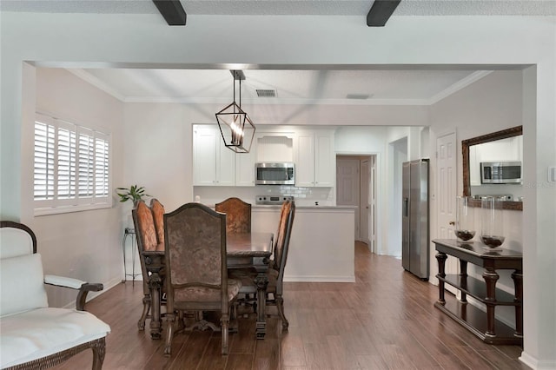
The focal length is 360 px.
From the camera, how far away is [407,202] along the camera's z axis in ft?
18.7

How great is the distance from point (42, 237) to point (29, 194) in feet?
2.71

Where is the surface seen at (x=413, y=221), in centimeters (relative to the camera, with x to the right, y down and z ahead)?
(209, 57, 545)

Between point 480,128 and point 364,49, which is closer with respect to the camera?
point 364,49

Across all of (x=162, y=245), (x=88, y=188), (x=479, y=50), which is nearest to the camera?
(x=479, y=50)

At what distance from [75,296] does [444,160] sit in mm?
4708

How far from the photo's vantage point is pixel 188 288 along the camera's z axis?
8.84 ft

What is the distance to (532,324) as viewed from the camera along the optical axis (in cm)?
258

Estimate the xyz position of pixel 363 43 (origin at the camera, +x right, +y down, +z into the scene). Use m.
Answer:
(0.63, -1.04, 2.61)

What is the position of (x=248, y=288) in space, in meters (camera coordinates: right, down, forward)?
(-0.26, 0.89, 3.05)

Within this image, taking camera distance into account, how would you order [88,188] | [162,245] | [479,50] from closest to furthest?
[479,50], [162,245], [88,188]

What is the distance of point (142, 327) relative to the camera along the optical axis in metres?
3.16

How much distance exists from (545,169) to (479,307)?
1914 millimetres

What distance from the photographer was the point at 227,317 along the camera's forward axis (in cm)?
269

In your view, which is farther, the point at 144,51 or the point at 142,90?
the point at 142,90

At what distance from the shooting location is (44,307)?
2.24 m

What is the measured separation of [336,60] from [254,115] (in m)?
2.51

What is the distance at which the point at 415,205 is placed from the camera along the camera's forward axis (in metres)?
5.38

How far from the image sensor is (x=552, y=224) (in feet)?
8.31

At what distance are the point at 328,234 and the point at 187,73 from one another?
2795 mm

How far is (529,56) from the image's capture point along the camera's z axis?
102 inches

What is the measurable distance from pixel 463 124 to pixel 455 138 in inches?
8.8

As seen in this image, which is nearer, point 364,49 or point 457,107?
point 364,49
